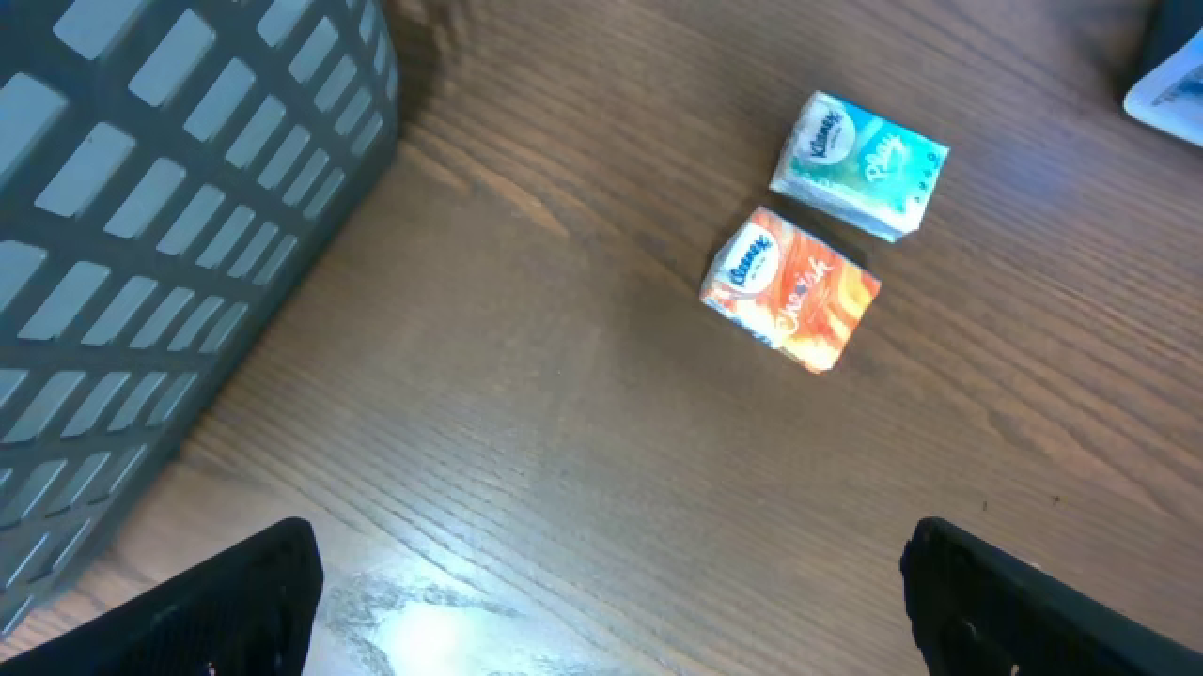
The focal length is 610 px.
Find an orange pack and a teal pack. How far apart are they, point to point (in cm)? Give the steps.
Orange pack: pixel (782, 288), depth ≈ 29.9 cm
Teal pack: pixel (858, 168), depth ≈ 30.6 cm
Difference in the image plane ≈ 7.3 cm
Depth difference = 30.6 − 29.9 = 0.7 cm
Distance = √(difference in the image plane² + depth difference²) = √(7.3² + 0.7²) = 7.3 cm
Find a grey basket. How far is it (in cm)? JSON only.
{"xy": [198, 111], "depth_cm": 17.6}
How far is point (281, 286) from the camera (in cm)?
29.5
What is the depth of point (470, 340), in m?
0.320
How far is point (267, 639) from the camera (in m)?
0.085
